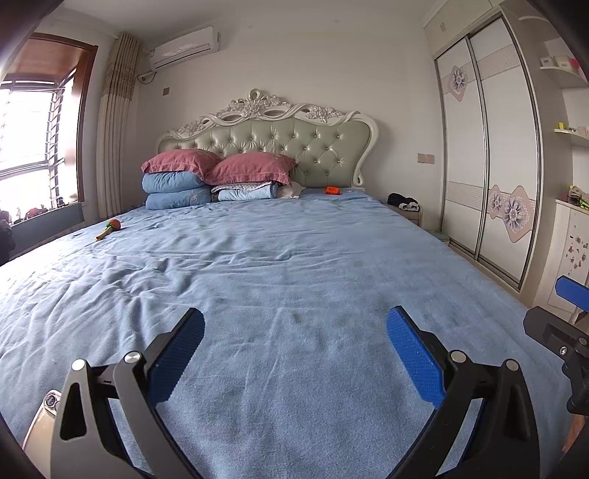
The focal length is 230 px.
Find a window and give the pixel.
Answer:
(30, 140)

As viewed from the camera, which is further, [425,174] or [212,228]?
[425,174]

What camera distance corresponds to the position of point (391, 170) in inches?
73.76

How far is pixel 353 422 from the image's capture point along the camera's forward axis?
5.16 inches

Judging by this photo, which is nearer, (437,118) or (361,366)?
(361,366)

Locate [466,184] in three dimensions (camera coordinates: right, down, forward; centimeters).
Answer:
(146.1, -53.1, 147.6)

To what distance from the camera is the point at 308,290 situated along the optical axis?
1.131 ft

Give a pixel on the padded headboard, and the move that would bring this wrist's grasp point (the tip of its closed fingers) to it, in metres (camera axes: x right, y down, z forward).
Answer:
(295, 144), offset (-0.002, -0.901, 1.653)

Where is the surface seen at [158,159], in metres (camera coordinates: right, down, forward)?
(-1.071, -0.684, 1.448)

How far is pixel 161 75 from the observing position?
1653 millimetres

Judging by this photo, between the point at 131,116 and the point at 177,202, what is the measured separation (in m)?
1.463

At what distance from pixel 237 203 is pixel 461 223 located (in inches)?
72.63

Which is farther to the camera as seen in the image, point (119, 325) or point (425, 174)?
point (425, 174)

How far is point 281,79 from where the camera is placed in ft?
5.504

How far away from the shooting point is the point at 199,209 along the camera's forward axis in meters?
1.260

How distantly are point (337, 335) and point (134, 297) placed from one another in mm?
335

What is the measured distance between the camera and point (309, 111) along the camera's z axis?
1.726m

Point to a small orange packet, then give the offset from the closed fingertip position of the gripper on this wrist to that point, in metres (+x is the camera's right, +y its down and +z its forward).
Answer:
(332,190), offset (0.263, -0.431, 1.421)

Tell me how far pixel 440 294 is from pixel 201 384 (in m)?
0.353

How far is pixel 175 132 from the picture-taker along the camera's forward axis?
1820 mm

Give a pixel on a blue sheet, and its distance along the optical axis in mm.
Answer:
(280, 265), 440 mm
